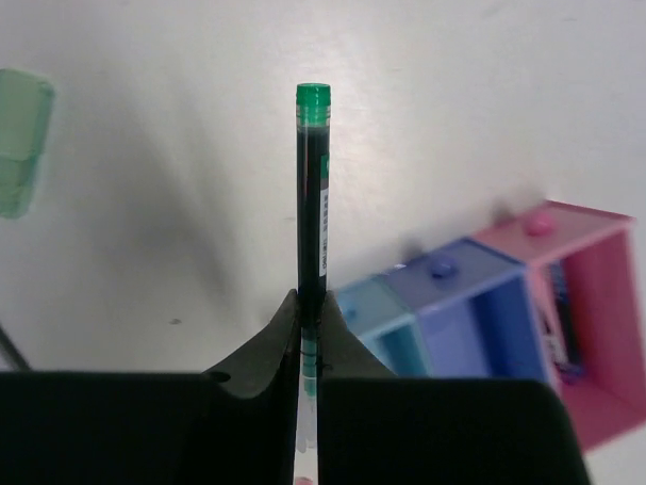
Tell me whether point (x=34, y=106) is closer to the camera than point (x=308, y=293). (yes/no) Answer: No
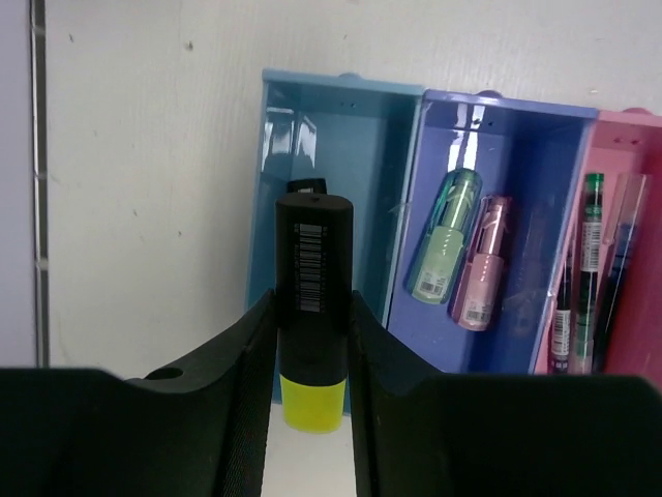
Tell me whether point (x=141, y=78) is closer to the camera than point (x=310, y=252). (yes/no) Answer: No
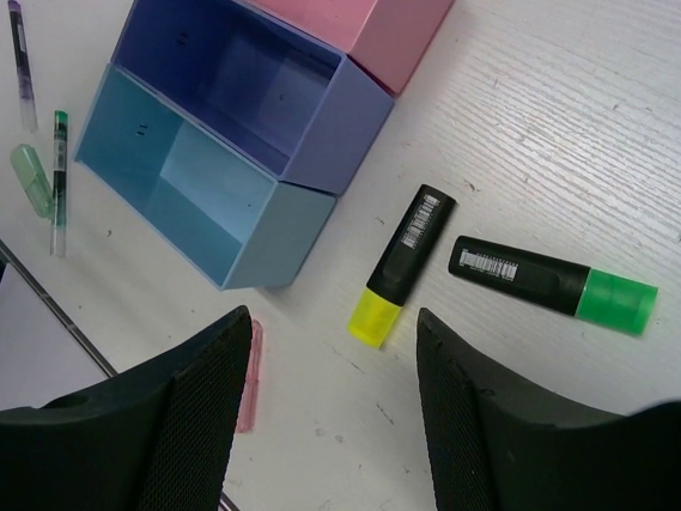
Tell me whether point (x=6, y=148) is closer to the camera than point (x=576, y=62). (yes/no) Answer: No
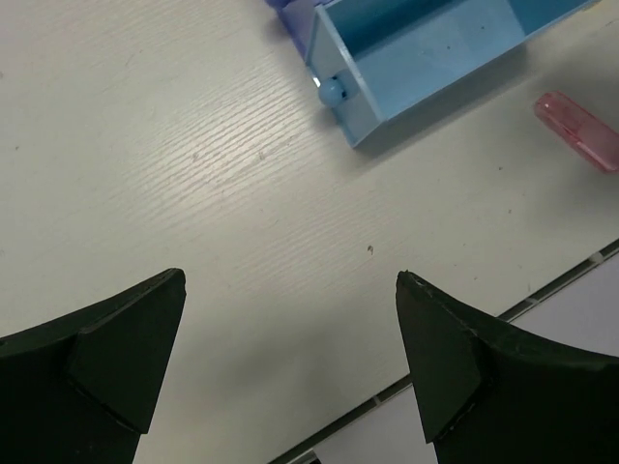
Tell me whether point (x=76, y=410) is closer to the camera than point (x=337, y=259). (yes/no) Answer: Yes
